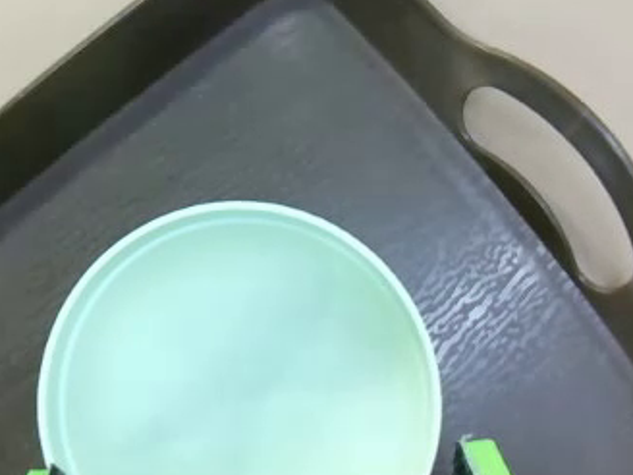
camera depth of the spot at (53, 452): 0.183 m
pixel of the bowl: (240, 400)
camera range to the handle cut-out: 0.249 m
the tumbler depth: not visible
